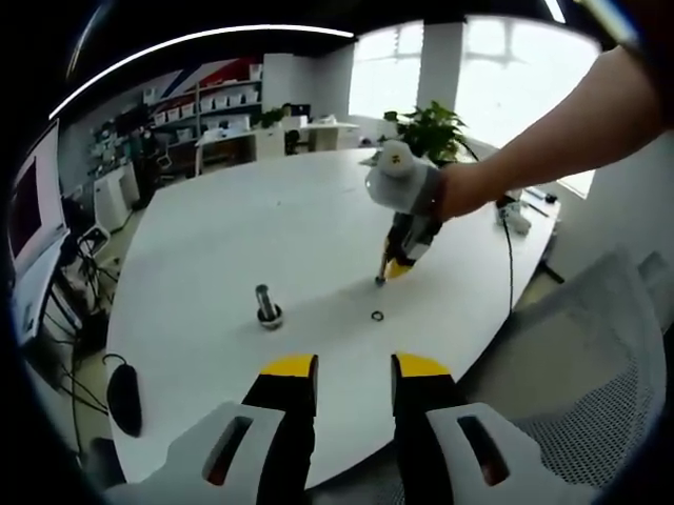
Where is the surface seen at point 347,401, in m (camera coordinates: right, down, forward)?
(-0.005, 0.162, 0.215)

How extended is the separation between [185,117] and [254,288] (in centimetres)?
530.4

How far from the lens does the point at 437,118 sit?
793 mm

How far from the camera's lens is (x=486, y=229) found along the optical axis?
566mm

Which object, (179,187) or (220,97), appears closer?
(179,187)

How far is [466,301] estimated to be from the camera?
1.134ft

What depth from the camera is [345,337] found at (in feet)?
0.935

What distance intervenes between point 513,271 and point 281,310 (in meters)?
0.492

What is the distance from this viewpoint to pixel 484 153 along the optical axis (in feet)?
6.812

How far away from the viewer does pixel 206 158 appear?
3.539 m

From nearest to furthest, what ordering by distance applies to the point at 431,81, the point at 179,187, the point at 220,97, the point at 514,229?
the point at 514,229 → the point at 179,187 → the point at 431,81 → the point at 220,97

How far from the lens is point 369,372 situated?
0.245 meters

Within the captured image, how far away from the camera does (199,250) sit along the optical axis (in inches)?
15.84

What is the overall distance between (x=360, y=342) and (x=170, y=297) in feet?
1.111

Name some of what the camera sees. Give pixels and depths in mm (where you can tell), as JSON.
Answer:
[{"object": "short stud", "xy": [380, 281], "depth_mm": 365}, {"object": "grey mesh chair", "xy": [590, 347]}, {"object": "plant", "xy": [427, 126], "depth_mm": 816}, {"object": "white round table", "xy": [211, 231], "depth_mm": 461}, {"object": "tall steel stud", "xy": [268, 305], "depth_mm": 266}, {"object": "small washer", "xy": [377, 315], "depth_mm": 317}]

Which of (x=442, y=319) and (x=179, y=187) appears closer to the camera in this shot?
(x=442, y=319)

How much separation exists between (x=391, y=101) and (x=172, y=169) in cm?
446.5

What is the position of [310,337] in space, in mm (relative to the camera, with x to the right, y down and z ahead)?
(-55, 106, 281)
